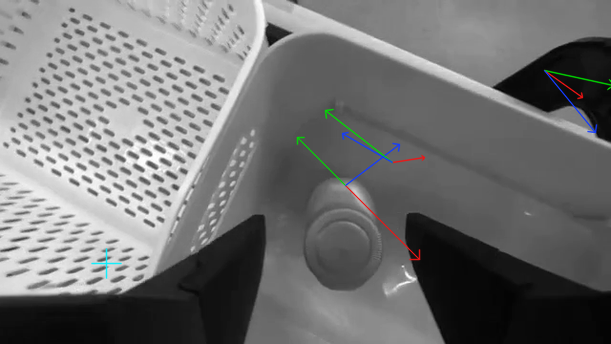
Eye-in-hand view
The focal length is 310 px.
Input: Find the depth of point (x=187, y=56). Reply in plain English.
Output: Point (x=187, y=56) sits about 18.8 centimeters away.
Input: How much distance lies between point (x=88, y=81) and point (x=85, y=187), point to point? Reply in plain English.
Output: Approximately 6.9 centimeters.
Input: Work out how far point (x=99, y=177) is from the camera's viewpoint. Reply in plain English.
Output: Roughly 19.7 centimeters.
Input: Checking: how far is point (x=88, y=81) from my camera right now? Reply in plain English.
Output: Roughly 19.9 centimeters from the viewpoint.
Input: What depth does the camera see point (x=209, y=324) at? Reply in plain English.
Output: Approximately 6.0 centimeters.
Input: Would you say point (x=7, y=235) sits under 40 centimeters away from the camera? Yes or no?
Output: Yes
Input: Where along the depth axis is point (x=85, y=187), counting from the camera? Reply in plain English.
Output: Depth: 19.6 centimeters.
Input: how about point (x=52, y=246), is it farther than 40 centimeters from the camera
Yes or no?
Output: No
